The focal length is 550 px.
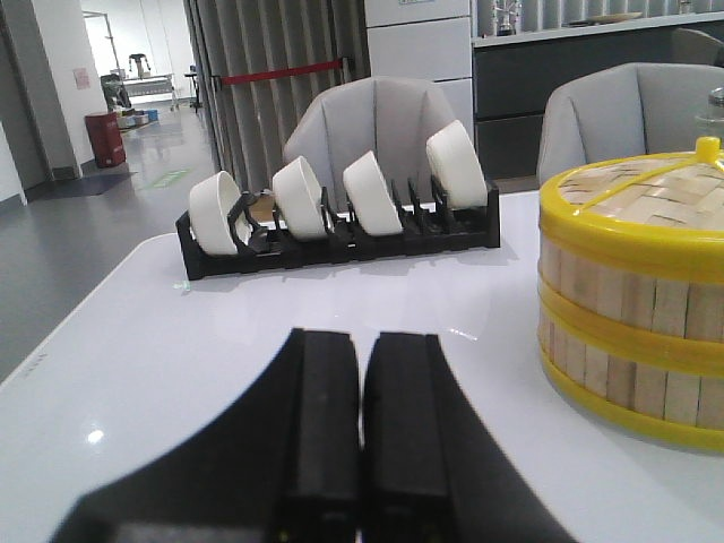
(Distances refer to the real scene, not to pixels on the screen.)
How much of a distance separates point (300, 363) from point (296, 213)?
61.0 centimetres

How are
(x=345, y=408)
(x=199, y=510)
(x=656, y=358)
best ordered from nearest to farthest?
(x=199, y=510)
(x=345, y=408)
(x=656, y=358)

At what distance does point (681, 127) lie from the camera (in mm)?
1063

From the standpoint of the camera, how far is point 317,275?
685 millimetres

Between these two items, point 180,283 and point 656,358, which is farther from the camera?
point 180,283

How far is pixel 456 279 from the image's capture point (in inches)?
24.78

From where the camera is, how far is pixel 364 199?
0.689 meters

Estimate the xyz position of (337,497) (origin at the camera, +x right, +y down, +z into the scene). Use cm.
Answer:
(-0.3, 3.3, 7.4)

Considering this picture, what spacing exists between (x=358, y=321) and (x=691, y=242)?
0.324m

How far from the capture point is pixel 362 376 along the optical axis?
0.462 m

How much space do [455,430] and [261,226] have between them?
0.736m

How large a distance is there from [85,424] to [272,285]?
266 millimetres

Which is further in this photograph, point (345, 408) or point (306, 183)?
point (306, 183)

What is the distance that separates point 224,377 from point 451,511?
44.8 centimetres

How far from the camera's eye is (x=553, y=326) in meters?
0.417

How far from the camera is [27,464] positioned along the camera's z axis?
41.1 cm

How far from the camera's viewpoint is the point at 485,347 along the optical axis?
493mm

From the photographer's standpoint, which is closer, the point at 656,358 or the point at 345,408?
the point at 345,408

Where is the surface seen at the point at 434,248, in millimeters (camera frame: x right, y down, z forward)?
(91, 2, 704)

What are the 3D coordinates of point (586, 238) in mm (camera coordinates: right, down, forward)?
(145, -5, 360)

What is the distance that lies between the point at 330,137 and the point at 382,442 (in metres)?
1.523

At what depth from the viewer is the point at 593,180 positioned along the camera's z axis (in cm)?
42.0

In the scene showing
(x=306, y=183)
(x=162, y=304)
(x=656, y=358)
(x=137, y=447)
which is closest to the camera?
(x=656, y=358)
